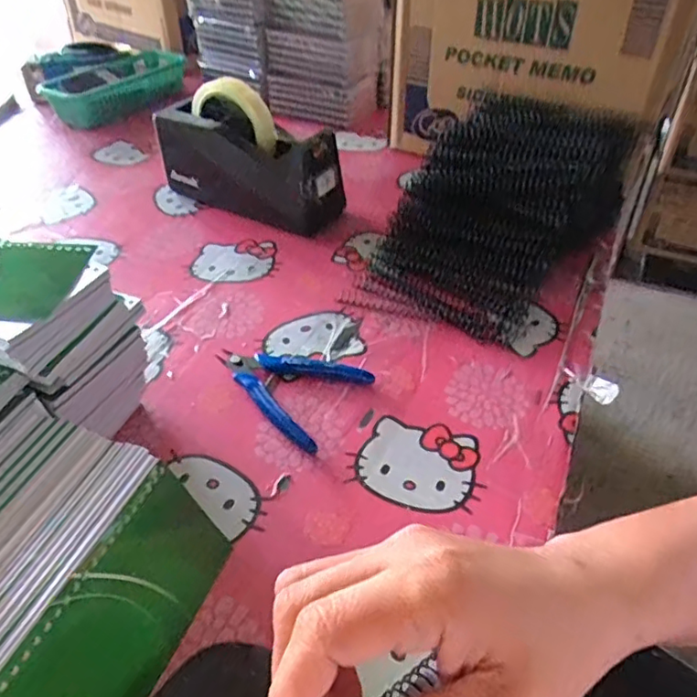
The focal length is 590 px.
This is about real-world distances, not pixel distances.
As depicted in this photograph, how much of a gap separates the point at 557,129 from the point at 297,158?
0.819 feet

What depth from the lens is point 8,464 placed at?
12.61 inches

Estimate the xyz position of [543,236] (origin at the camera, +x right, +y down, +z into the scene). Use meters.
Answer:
(0.177, -0.102, 0.539)

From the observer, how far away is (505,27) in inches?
24.07

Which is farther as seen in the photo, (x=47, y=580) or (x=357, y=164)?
(x=357, y=164)

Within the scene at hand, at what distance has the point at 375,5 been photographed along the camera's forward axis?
2.602 ft

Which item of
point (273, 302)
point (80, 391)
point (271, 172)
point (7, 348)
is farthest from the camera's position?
point (271, 172)

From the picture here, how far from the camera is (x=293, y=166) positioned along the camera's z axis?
0.58 metres

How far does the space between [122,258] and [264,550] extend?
1.186 feet

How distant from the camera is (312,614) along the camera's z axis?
0.558 feet

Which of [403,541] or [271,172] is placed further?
[271,172]

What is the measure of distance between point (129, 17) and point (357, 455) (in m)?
0.94

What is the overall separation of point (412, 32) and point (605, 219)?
12.18 inches

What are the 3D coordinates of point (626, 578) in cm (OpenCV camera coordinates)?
(9.7, 8.0, 20.7)

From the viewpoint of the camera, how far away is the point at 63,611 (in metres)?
0.27

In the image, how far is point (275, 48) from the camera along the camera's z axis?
813mm

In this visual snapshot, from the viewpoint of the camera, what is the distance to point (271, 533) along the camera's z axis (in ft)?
1.21

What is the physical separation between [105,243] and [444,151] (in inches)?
13.87

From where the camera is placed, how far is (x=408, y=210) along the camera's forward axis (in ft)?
1.94

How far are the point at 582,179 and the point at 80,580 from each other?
0.49 metres

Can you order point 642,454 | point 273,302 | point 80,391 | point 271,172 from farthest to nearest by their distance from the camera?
point 642,454, point 271,172, point 273,302, point 80,391

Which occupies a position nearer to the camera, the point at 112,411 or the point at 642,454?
the point at 112,411

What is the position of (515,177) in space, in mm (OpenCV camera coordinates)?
(153, -157, 545)
